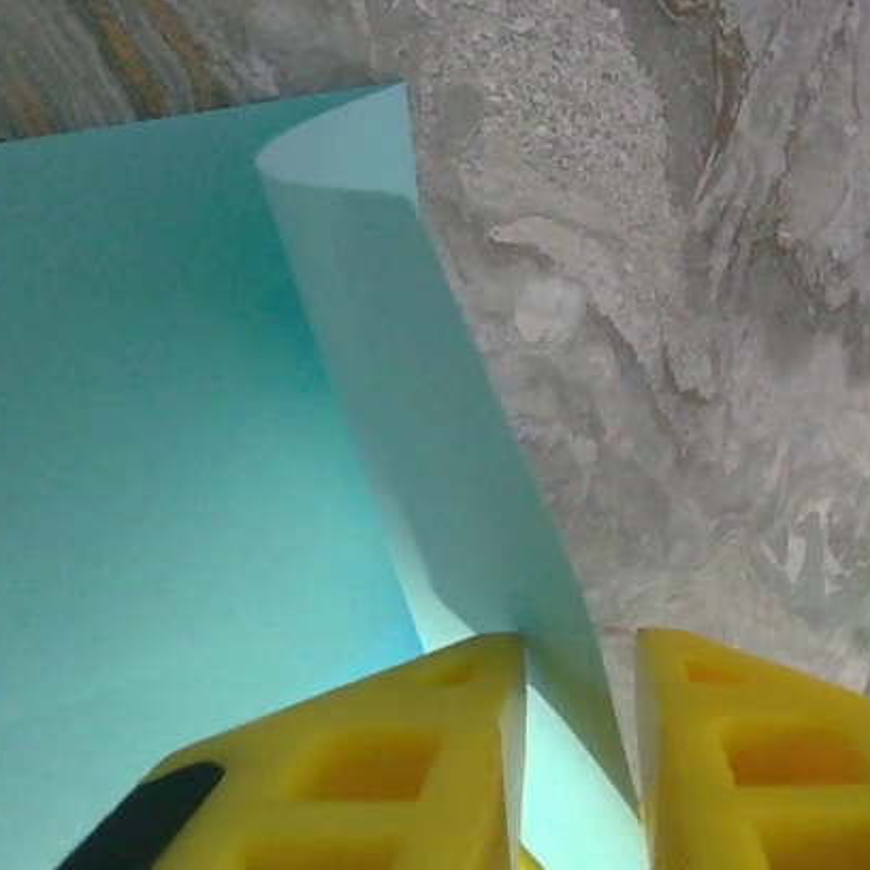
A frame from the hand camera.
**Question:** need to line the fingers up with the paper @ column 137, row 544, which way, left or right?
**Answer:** left

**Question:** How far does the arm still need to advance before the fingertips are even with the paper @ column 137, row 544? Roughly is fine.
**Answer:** 2 cm

